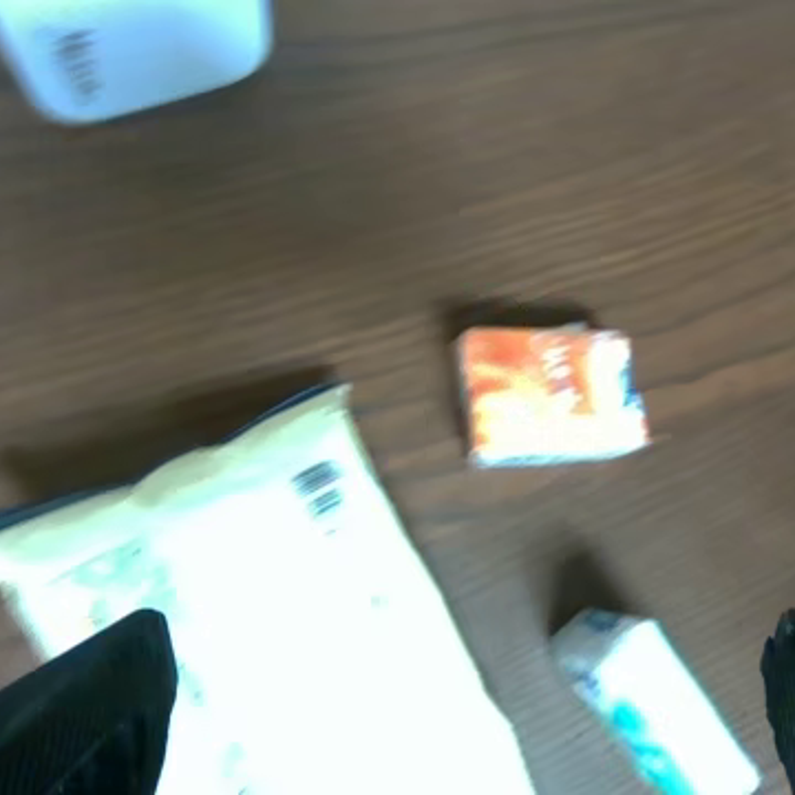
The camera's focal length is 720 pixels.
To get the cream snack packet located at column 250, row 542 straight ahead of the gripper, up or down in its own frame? down
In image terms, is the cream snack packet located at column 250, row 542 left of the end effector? yep
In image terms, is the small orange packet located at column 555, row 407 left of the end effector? nope
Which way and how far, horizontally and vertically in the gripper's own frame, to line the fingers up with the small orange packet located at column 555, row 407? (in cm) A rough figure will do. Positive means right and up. 3, -5
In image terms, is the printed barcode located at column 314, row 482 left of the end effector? yep
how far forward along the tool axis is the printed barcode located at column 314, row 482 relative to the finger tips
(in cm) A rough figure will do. 13
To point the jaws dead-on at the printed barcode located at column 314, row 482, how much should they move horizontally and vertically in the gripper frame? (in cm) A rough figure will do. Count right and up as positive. -5, -6
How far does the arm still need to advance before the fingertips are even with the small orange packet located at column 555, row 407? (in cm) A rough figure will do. 18
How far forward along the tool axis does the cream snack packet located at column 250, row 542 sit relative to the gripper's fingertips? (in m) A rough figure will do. 0.11
